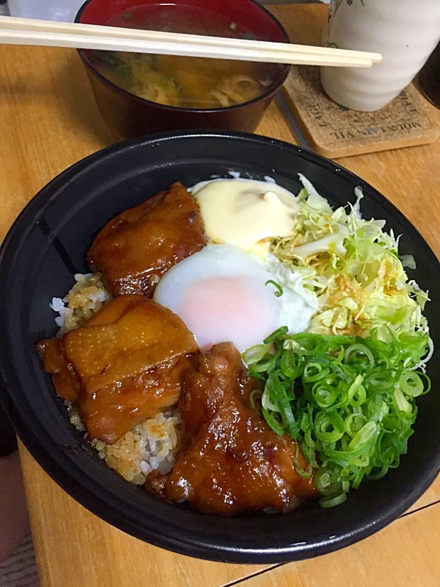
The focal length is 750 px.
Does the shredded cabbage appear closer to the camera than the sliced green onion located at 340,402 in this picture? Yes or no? no
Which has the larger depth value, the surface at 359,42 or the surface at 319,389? The surface at 359,42 is the farther one.
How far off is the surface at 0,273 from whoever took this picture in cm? Looks like 28.5 centimetres.
